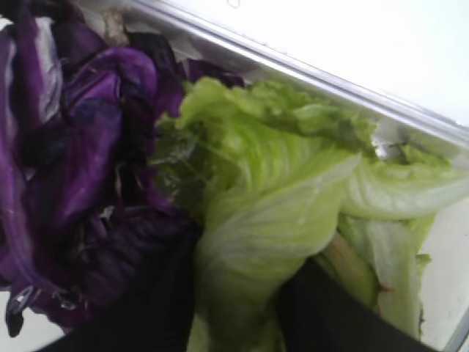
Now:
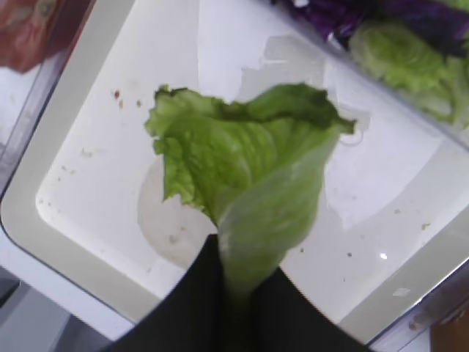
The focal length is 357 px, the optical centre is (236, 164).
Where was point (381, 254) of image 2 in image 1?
out of view
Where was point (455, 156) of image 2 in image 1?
out of view
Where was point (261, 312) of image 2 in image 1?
on the gripper
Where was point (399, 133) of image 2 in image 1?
out of view
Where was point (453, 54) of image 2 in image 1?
out of view
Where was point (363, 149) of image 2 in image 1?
out of view
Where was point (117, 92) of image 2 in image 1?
out of view
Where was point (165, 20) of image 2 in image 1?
out of view
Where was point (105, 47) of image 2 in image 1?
out of view
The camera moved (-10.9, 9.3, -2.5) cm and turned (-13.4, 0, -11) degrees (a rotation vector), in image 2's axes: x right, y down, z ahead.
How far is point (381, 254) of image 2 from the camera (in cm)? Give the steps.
In image 1: out of view, so can't triangulate
Estimated depth: about 23.6 cm
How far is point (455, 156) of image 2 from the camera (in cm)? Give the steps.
In image 1: out of view, so can't triangulate
Estimated depth: about 21.0 cm
